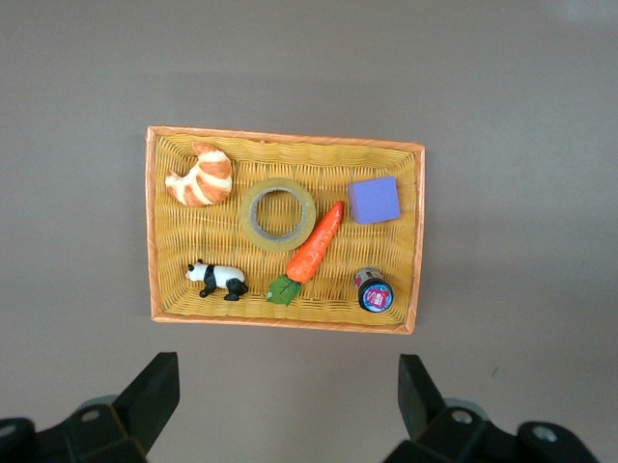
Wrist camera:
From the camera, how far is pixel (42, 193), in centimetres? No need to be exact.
59
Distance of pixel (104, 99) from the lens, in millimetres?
572
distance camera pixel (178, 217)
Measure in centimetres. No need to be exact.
58
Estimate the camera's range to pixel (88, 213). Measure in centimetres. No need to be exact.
59
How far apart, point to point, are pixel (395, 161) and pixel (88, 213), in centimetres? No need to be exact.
49
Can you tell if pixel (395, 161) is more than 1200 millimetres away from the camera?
No.
